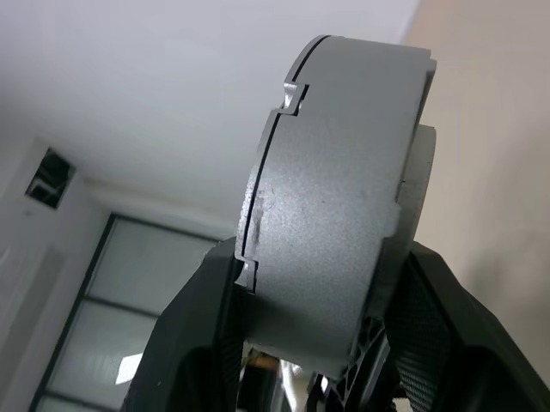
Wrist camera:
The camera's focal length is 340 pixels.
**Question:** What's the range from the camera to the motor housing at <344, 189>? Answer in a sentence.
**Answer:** The motor housing at <344, 189> appears at a camera distance of 6.5 cm.

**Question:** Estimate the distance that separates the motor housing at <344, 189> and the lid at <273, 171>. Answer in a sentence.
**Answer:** The segment joining the motor housing at <344, 189> and the lid at <273, 171> has a length of 1.4 cm.

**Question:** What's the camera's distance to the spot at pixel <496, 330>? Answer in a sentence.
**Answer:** Relative to the camera, the spot at pixel <496, 330> sits at a depth of 6.2 cm.

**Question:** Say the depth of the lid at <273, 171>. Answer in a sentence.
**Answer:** The distance between the camera and the lid at <273, 171> comes out to 6.8 cm.

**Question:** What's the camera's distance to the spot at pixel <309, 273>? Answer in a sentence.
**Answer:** In this image, the depth of the spot at pixel <309, 273> is roughly 6.7 cm.

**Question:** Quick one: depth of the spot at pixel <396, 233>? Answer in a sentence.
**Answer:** From where the picture was taken, the spot at pixel <396, 233> is about 6.7 cm away.

